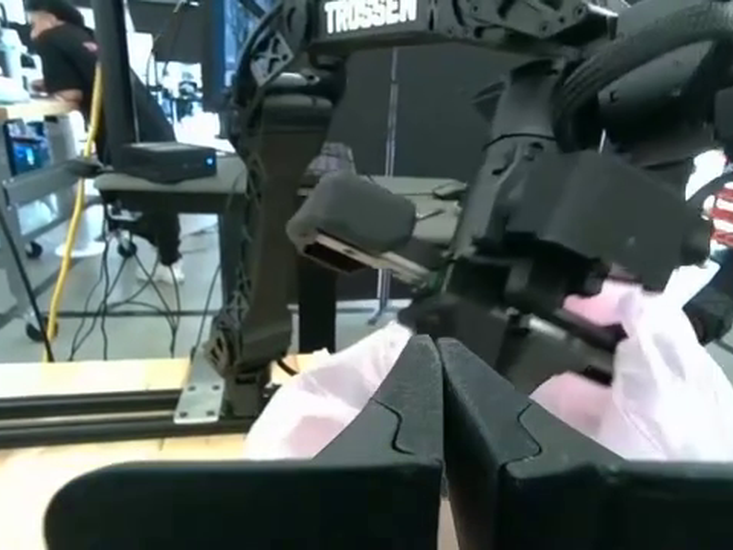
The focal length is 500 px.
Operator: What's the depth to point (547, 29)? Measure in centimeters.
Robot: ~21.6 cm
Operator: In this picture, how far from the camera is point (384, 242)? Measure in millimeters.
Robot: ~189 mm
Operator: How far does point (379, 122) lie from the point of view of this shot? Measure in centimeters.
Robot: ~236.2 cm
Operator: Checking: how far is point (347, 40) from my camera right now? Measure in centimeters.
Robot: ~34.4 cm
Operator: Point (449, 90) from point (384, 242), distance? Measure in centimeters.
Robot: ~230.6 cm
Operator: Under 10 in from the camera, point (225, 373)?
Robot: No
